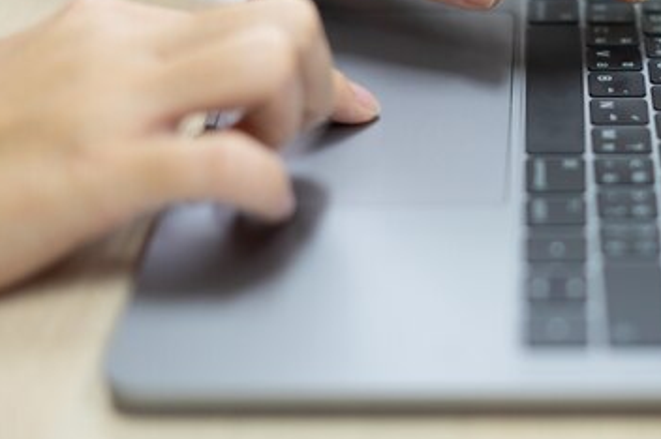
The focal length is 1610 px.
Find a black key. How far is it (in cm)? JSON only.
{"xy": [554, 90], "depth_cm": 53.4}
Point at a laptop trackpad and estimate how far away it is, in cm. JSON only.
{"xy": [417, 111], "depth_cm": 52.2}
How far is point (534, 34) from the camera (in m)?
0.566
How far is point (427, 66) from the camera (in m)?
0.545
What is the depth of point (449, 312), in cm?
44.8
